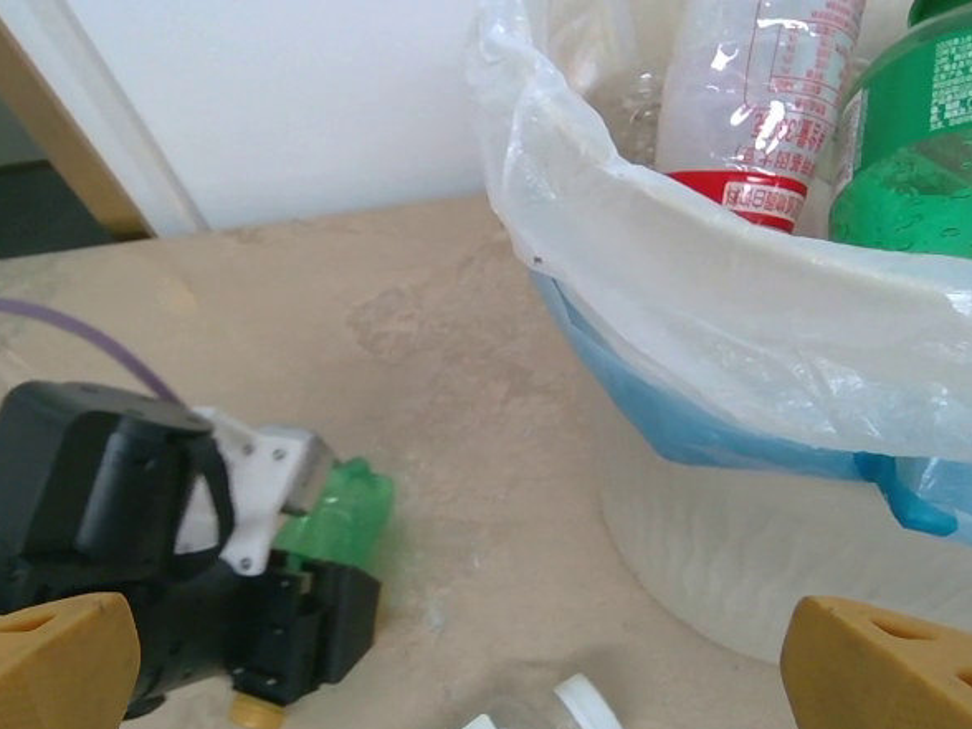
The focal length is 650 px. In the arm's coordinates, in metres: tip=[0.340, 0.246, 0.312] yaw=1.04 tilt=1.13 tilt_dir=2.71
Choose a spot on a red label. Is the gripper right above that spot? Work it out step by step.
Red label: at (743, 194)
Where the gripper would land: below the picture
Gap right in the picture: about 0.075 m
Gap up in the picture: about 0.129 m
Picture right, in the arm's axes = (cos(yaw), sin(yaw)) = (cos(1.04), sin(1.04)) = (0.506, 0.862)
Picture up, in the arm's axes = (-sin(yaw), cos(yaw)) = (-0.862, 0.506)
Move = gap right * picture right + gap up * picture up = 0.075 * (0.506, 0.862) + 0.129 * (-0.862, 0.506) = (-0.073, 0.130) m
New position = tip + move = (0.340, 0.246) + (-0.073, 0.130) = (0.267, 0.376) m
Distance to move = sqrt((-0.073)^2 + 0.130^2) = 0.149 m
Lined up (within 0.02 m)? 0.149 >= 0.02, so no
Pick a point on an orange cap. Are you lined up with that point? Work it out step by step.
Orange cap: at (255, 716)
Where the gripper would land: below the picture
Gap right in the picture: about -0.149 m
Gap up in the picture: about 0.035 m
Picture right, in the arm's axes = (cos(yaw), sin(yaw)) = (cos(1.04), sin(1.04)) = (0.506, 0.862)
Picture up, in the arm's axes = (-sin(yaw), cos(yaw)) = (-0.862, 0.506)
Move = gap right * picture right + gap up * picture up = -0.149 * (0.506, 0.862) + 0.035 * (-0.862, 0.506) = (-0.106, -0.111) m
New position = tip + move = (0.340, 0.246) + (-0.106, -0.111) = (0.234, 0.135) m
Distance to move = sqrt((-0.106)^2 + (-0.111)^2) = 0.153 m
Lined up (within 0.02 m)? 0.153 >= 0.02, so no
